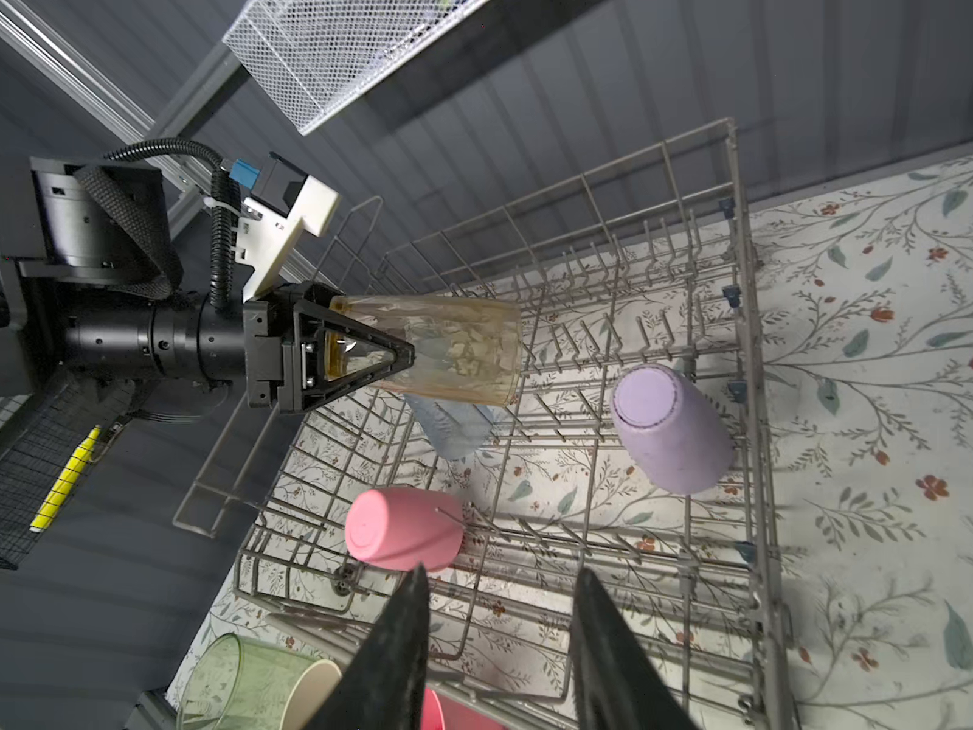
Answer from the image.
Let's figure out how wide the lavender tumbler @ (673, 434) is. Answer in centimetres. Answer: 6.6
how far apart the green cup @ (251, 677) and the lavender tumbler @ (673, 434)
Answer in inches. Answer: 17.0
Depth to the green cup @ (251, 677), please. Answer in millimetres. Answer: 382
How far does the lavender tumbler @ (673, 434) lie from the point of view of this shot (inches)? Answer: 10.9
